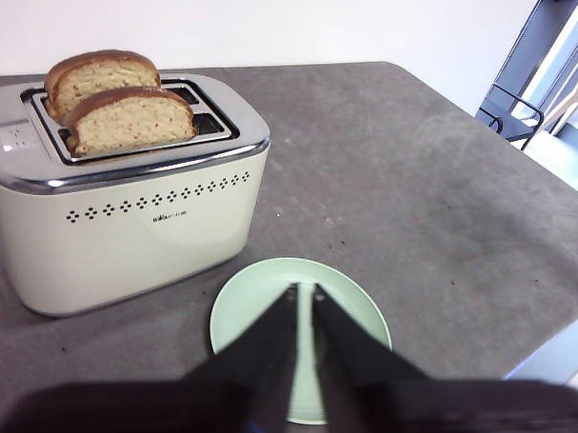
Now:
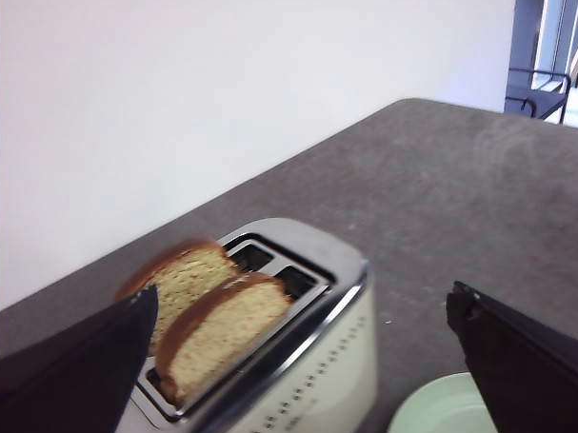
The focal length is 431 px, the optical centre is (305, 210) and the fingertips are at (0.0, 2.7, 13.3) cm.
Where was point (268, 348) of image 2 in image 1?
[161, 153]
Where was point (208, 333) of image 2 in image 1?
[118, 114]
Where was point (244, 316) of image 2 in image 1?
[152, 119]
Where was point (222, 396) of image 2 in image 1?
[111, 166]
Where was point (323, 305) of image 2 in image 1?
[218, 146]
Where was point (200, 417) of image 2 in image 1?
[88, 168]
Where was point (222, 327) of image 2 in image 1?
[131, 117]
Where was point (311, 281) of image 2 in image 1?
[219, 129]
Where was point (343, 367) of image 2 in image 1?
[216, 202]
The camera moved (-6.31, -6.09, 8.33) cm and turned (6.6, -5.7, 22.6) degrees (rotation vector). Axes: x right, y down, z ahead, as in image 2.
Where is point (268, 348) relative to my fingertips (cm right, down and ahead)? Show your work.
In image 1: (161, 153)
Lens distortion: small
With the camera's turn undone = (161, 153) rotated by (-6.6, 5.7, -22.6) degrees = (206, 252)
Parallax in y = 252 - 348 = -96 px
Pixels from centre = 252 - 210 = 42 px
Depth = (focal length * move down - pixels from centre * move ahead) / parallax = (431 * (-6.09) - 42 * 8.33) / (-96) = (-2624.79 - 349.86) / (-96) = -2974.65 / (-96) = 31.0 cm
Right of the camera = (x - centre x) * depth / focal length = (268 - 305) * 31.0 / 431 = -2.7 cm
Down from the camera = (y - centre y) * depth / focal length = (348 - 210) * 31.0 / 431 = 9.9 cm
From the fingertips = (right, down, depth) - fingertips = (-2.7, 9.9, 31.0) - (0.0, 2.7, 13.3) = (-2.7, 7.2, 17.7) cm
Between the fingers? no
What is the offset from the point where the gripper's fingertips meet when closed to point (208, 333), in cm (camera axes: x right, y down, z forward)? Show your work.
In image 1: (118, 114)
Lens distortion: small
With the camera's turn undone = (118, 114) rotated by (-6.6, 5.7, -22.6) degrees = (156, 233)
Parallax in y = 233 - 333 = -100 px
Pixels from centre = 233 - 210 = 23 px
Depth = (focal length * move down - pixels from centre * move ahead) / parallax = (431 * (-6.09) - 23 * 8.33) / (-100) = (-2624.79 - 191.59) / (-100) = -2816.38 / (-100) = 28.2 cm
Right of the camera = (x - centre x) * depth / focal length = (208 - 305) * 28.2 / 431 = -6.3 cm
Down from the camera = (y - centre y) * depth / focal length = (333 - 210) * 28.2 / 431 = 8.0 cm
From the fingertips = (right, down, depth) - fingertips = (-6.3, 8.0, 28.2) - (0.0, 2.7, 13.3) = (-6.3, 5.3, 14.9) cm
Between the fingers? no
